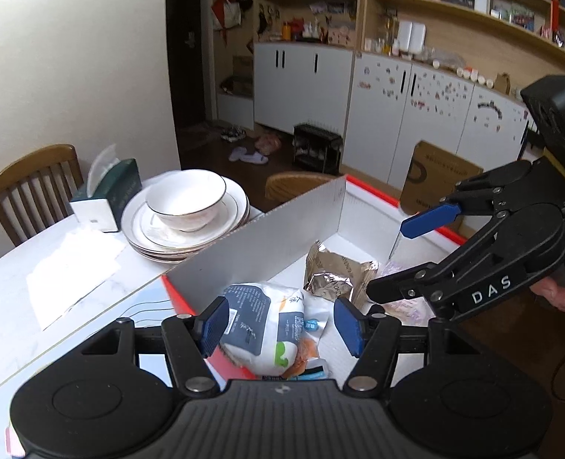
[request] From this vantage point, how far off is the spot at (270, 27)? In centimeters, please. Leave out the unit.
[reply] 207
[request] Need depth of the spot at (248, 126) from the camera. In centimeters, please. Leave out the unit.
[reply] 269
[request] I need the actual distance from the spot at (112, 346) to the spot at (248, 126), not the on-screen one. In centimeters, please. Leave out the unit.
[reply] 285
[request] The spot at (291, 88) from the spot at (314, 10), distance? In centimeters, please. Leave out the unit.
[reply] 81
